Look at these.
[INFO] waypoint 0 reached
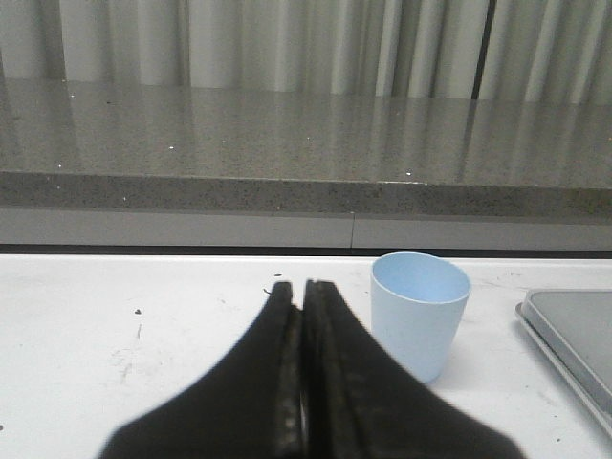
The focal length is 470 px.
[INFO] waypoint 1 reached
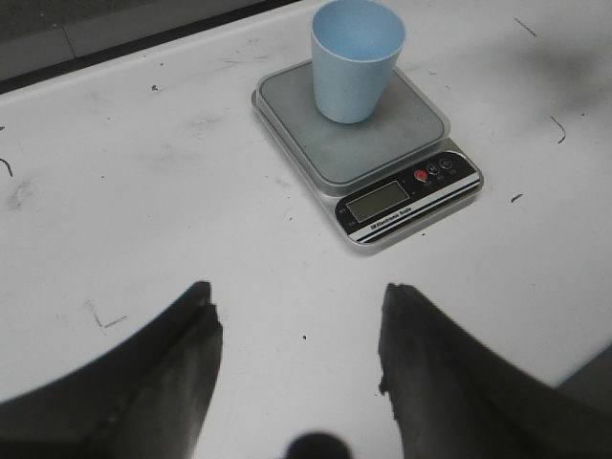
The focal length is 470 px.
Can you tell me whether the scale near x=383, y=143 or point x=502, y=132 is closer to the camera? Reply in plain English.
The scale near x=383, y=143 sits closer.
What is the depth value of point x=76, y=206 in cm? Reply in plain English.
I'd say 40.8 centimeters.
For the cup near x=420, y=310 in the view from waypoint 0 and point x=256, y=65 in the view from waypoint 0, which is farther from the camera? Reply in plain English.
Point x=256, y=65 in the view from waypoint 0 is more distant.
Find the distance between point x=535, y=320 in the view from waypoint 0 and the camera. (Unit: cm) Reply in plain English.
Close to 40.8 centimeters.
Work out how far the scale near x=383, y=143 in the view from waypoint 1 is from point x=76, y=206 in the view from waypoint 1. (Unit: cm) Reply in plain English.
The distance is about 27.4 centimeters.
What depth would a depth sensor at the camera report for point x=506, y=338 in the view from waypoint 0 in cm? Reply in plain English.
About 43.1 centimeters.
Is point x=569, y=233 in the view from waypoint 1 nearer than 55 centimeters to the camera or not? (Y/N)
Y
